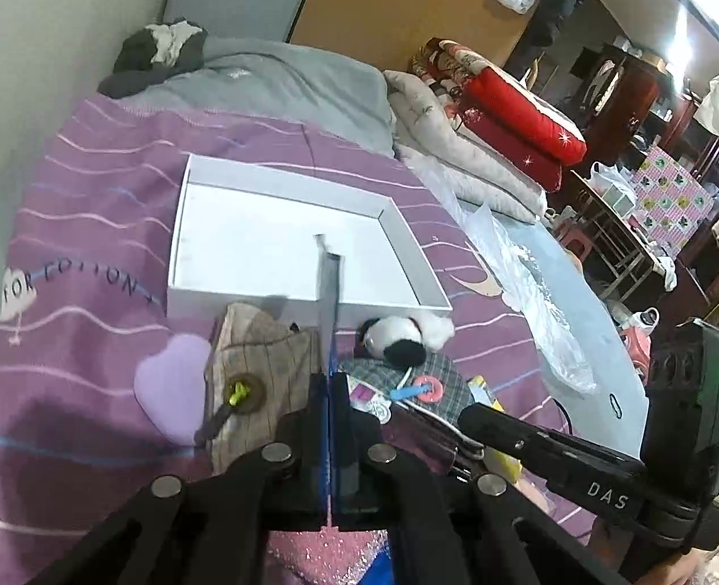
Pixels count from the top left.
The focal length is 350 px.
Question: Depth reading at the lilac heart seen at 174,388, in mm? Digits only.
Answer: 194

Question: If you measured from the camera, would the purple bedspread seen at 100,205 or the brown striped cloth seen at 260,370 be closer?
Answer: brown striped cloth

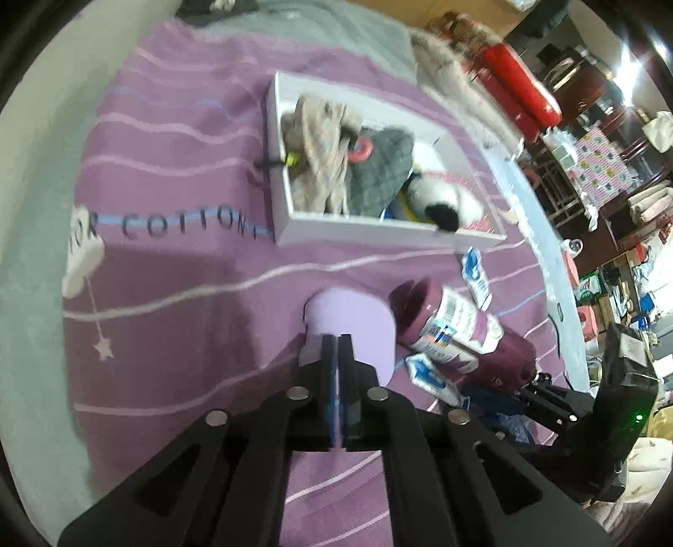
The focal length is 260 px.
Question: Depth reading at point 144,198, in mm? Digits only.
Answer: 103

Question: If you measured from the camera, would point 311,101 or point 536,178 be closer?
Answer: point 311,101

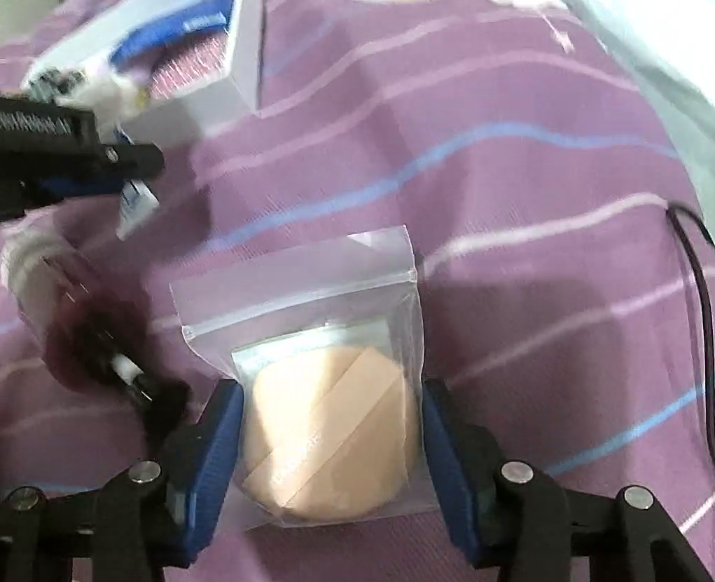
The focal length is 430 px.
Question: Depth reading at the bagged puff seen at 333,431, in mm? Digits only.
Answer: 107

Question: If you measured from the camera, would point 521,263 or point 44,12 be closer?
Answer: point 521,263

